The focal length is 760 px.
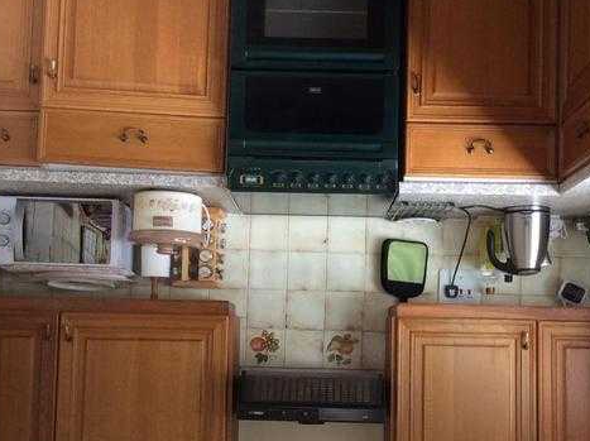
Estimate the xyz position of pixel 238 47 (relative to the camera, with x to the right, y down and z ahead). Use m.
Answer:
(-0.17, -0.51, 2.31)

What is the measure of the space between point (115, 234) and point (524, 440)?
1.47 m

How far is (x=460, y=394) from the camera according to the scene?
2.32 metres

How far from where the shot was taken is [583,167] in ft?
6.87

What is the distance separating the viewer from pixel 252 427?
8.63 feet

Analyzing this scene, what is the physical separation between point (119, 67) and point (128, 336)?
81 cm

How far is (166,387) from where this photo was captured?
233 centimetres

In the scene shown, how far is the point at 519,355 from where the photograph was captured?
7.69 feet

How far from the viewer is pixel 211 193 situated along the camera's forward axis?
8.10 feet

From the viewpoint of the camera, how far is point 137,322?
2357 millimetres

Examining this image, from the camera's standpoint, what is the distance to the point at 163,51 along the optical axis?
91.5 inches

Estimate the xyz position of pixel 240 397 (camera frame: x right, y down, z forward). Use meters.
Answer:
(-0.17, 0.54, 2.28)

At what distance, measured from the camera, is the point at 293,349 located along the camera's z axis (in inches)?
106

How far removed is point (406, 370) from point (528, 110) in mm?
867

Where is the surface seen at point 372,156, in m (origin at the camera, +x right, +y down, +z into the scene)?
(0.23, -0.19, 2.29)

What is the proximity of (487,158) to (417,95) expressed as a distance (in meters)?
0.28

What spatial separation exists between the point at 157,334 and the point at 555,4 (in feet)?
5.12

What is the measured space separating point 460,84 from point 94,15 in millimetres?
1104
